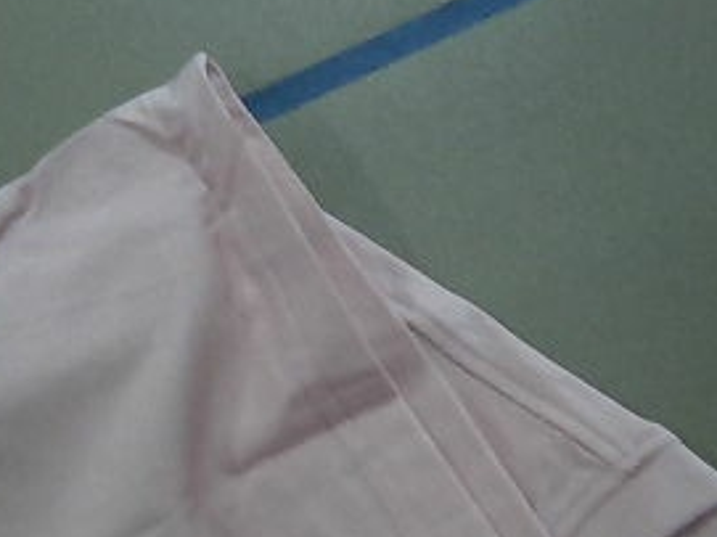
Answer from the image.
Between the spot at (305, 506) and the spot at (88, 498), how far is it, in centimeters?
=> Approx. 5.4 centimeters.
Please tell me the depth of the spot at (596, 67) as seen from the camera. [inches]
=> Approx. 13.4 inches.
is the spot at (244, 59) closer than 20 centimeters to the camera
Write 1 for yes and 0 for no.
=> 0
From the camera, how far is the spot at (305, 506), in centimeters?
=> Approx. 29.7 centimeters.
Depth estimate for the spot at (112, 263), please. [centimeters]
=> Approx. 32.3 centimeters.
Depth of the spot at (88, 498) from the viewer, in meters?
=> Approx. 0.301 meters.
